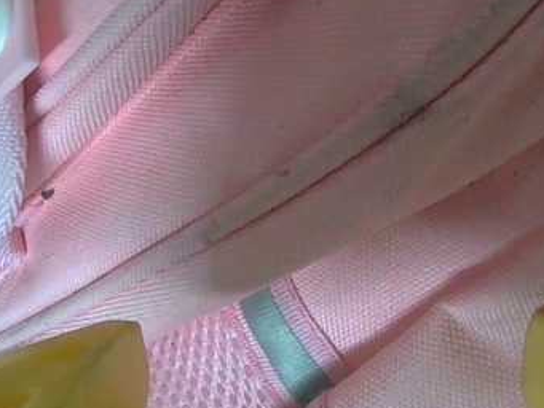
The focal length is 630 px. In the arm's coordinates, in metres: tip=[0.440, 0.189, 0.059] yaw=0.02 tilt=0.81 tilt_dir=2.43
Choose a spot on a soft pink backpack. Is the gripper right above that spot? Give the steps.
Soft pink backpack: at (319, 56)
Where the gripper would land: (361, 341)
Offset right in the image: about 0.003 m
Offset up in the image: about 0.043 m
Image right, in the arm's axes = (cos(yaw), sin(yaw)) = (cos(0.02), sin(0.02)) = (1.000, 0.020)
Image up, in the arm's axes = (-sin(yaw), cos(yaw)) = (-0.020, 1.000)
Move = offset right * image right + offset up * image up = 0.003 * (1.000, 0.020) + 0.043 * (-0.020, 1.000) = (0.002, 0.043) m
New position = tip + move = (0.440, 0.189) + (0.002, 0.043) = (0.442, 0.232) m
Length of the move = sqrt(0.002^2 + 0.043^2) = 0.043 m
Lined up (within 0.02 m)? 0.043 >= 0.02, so no
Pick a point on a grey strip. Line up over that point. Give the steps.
Grey strip: at (292, 360)
Where the gripper would land: (361, 341)
Offset right in the image: about -0.014 m
Offset up in the image: about -0.006 m
Image right, in the arm's axes = (cos(yaw), sin(yaw)) = (cos(0.02), sin(0.02)) = (1.000, 0.020)
Image up, in the arm's axes = (-sin(yaw), cos(yaw)) = (-0.020, 1.000)
Move = offset right * image right + offset up * image up = -0.014 * (1.000, 0.020) + (-0.006) * (-0.020, 1.000) = (-0.014, -0.006) m
New position = tip + move = (0.440, 0.189) + (-0.014, -0.006) = (0.426, 0.183) m
Length of the move = sqrt((-0.014)^2 + (-0.006)^2) = 0.015 m
Lined up to begin with (within 0.02 m)? 0.015 < 0.02, so yes
